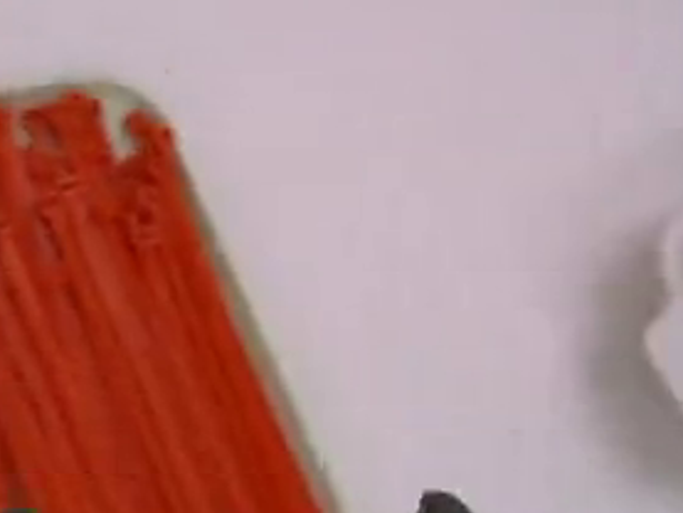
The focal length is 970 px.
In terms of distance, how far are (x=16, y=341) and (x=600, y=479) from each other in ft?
0.713

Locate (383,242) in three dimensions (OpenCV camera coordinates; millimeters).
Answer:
(16, -6, 400)

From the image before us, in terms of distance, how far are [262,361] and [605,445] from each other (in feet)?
0.447

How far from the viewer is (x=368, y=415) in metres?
0.356

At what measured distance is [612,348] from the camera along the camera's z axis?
406 mm

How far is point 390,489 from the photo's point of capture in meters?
0.344

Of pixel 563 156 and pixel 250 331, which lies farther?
pixel 563 156

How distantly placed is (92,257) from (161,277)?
0.086 ft

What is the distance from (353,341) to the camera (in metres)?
0.372

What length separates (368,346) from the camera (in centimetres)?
37.2

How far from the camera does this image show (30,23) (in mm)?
409

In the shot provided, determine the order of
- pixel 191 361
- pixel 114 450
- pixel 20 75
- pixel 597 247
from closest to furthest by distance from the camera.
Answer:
pixel 114 450 < pixel 191 361 < pixel 20 75 < pixel 597 247

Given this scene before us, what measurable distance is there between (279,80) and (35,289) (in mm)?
163

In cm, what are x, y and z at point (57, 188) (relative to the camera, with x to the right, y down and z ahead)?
(-10.6, -2.5, 34.8)

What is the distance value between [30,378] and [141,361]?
0.126 ft

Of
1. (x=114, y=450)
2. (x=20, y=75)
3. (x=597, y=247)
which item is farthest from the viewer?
(x=597, y=247)

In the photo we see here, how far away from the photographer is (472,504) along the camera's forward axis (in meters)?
0.351

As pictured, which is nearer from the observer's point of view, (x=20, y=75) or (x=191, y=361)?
(x=191, y=361)

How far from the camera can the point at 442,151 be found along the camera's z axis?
17.27 inches

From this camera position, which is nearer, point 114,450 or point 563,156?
point 114,450

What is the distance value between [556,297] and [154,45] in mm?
205

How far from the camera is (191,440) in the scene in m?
0.321

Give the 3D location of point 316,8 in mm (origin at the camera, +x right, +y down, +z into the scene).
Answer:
(-13, -121, 467)
